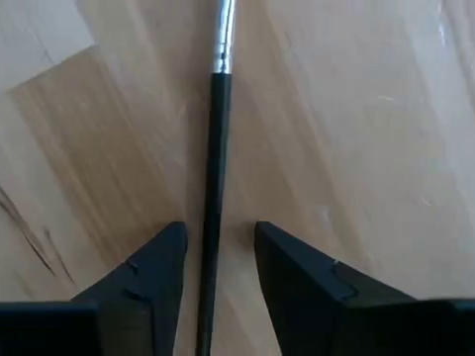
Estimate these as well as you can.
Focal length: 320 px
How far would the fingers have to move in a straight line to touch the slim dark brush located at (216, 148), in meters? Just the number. 0.03
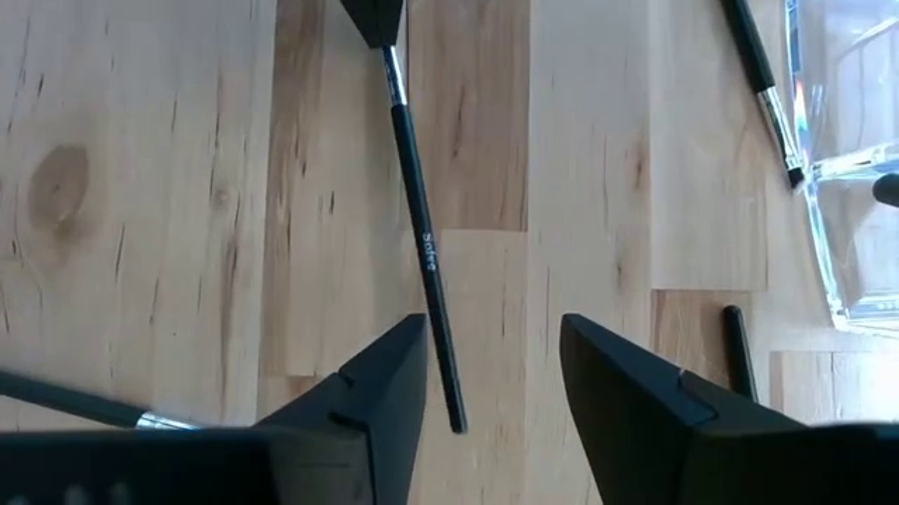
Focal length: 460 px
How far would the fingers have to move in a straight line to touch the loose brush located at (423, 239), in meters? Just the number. 0.05
